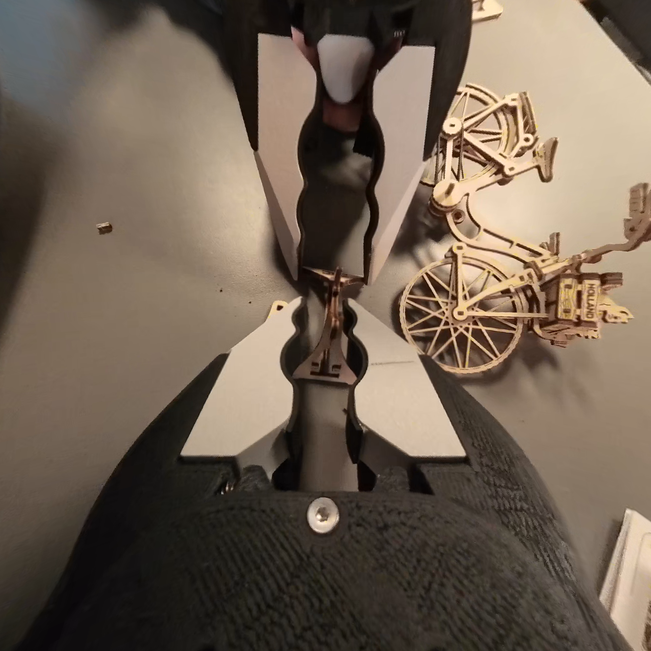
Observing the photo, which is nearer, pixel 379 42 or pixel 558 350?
pixel 379 42

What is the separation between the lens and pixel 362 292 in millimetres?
163

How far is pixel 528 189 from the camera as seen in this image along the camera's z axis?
20.4cm

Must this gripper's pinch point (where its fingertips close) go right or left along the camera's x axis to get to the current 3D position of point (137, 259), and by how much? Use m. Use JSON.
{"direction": "left", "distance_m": 0.105}

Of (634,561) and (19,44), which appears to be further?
(19,44)

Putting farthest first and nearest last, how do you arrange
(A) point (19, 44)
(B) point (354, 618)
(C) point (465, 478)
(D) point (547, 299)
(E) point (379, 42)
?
(A) point (19, 44) > (D) point (547, 299) > (E) point (379, 42) > (C) point (465, 478) > (B) point (354, 618)

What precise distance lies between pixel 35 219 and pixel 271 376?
175mm

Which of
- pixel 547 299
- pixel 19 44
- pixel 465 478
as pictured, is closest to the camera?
pixel 465 478

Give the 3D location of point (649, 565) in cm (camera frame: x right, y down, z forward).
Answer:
(15.3, 11.4, 12.9)

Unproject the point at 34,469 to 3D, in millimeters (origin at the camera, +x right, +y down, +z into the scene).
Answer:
(-126, 62, 118)

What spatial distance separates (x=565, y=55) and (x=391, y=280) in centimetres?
31.5

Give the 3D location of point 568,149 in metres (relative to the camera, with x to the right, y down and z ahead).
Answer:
(0.199, -0.144, 0.223)

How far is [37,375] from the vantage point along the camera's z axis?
129 millimetres

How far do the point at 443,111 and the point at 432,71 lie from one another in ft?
0.049

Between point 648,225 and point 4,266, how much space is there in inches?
12.15

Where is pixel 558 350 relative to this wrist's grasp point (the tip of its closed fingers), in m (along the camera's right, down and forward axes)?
(0.143, 0.029, 0.014)

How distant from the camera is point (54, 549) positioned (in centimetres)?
11.1

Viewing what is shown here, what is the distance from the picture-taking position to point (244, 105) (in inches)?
4.65

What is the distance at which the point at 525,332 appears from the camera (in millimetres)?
168

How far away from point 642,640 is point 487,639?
0.171m

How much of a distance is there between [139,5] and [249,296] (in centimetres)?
25.9

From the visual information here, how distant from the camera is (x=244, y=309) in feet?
0.497

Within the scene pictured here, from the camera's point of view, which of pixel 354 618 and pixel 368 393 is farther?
pixel 368 393

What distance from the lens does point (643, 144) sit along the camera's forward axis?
23.6 centimetres

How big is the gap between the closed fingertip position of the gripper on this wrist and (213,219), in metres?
0.086

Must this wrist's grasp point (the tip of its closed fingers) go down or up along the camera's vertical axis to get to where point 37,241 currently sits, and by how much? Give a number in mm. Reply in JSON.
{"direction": "up", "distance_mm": 32}

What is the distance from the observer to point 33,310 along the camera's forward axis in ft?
0.451
